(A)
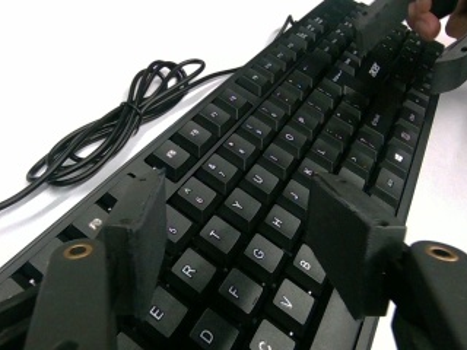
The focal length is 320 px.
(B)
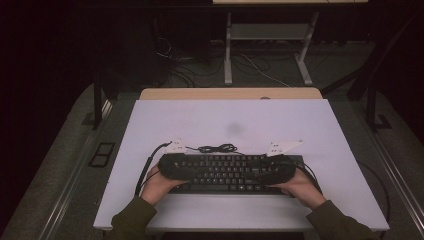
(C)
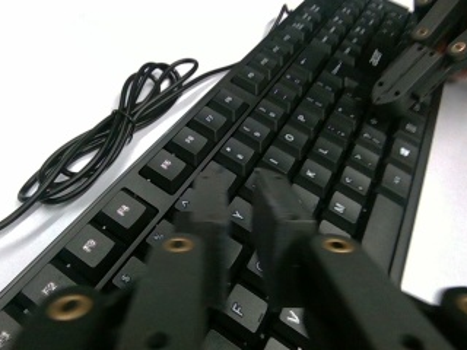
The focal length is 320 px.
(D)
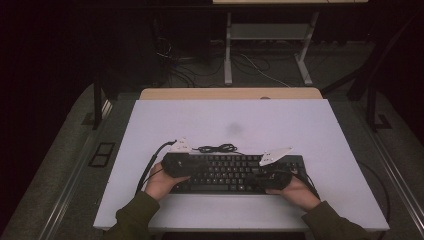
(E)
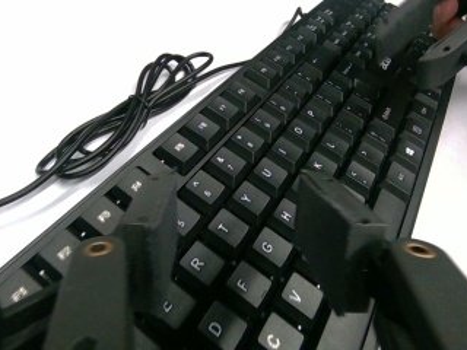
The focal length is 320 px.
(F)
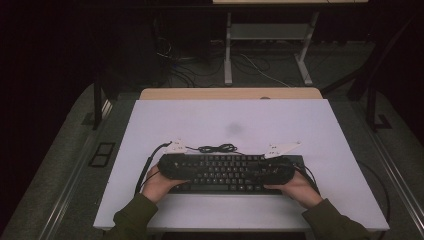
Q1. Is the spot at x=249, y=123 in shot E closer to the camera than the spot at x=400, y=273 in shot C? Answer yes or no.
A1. No.

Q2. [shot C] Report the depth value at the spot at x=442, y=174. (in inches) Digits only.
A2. 8.2

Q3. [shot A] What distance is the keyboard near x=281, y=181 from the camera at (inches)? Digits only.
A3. 6.4

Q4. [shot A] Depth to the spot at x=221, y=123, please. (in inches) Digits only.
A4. 6.7

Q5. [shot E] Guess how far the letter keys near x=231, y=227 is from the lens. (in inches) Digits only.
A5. 5.2

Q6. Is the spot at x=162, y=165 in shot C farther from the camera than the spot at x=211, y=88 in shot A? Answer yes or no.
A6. No.

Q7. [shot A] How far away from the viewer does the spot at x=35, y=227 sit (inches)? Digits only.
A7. 5.3

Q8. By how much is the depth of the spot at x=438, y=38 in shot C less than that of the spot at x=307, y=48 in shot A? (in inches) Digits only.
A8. 2.0

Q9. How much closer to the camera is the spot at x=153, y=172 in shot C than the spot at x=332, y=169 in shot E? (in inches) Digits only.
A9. 1.1

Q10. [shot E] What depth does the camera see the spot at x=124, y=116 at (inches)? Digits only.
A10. 6.9

